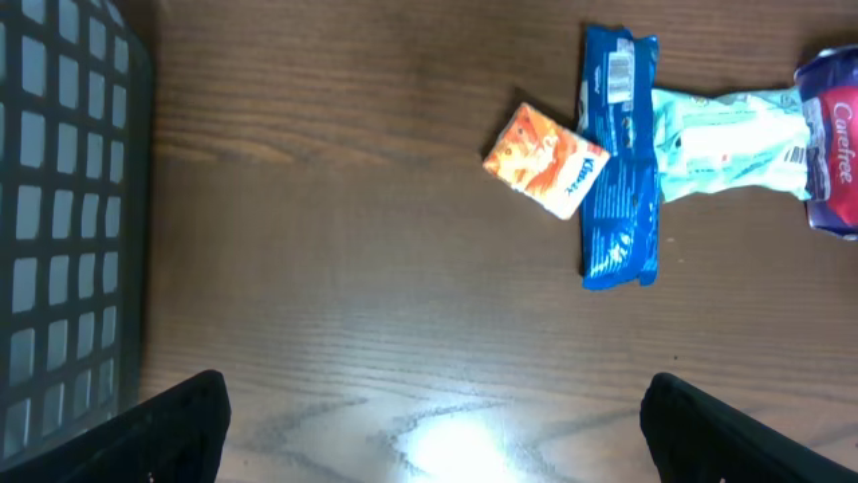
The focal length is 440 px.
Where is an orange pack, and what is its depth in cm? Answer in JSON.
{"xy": [543, 160], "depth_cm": 30.4}
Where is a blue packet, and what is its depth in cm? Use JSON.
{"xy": [621, 58], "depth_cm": 29.8}
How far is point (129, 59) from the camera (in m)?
0.290
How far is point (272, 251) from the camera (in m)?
0.333
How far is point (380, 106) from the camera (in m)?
0.330
